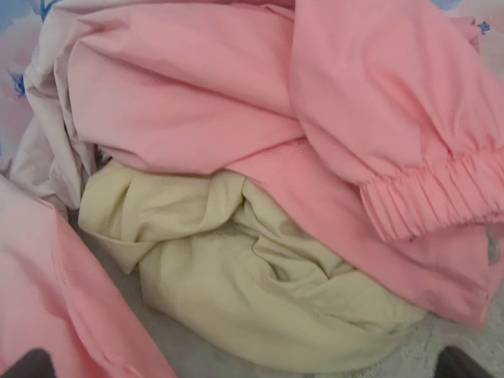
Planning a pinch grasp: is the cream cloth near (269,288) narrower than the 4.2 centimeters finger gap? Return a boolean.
false
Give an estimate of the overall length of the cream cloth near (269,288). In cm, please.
22.5 centimeters
